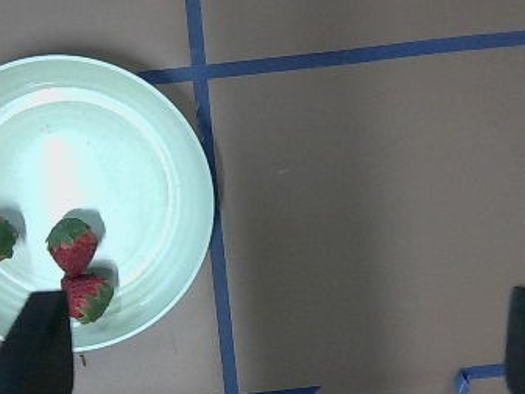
[INFO] sideways alignment to the plate seen at <47, 137>: 144 mm left
[INFO] depth to the plate seen at <47, 137>: 485 mm
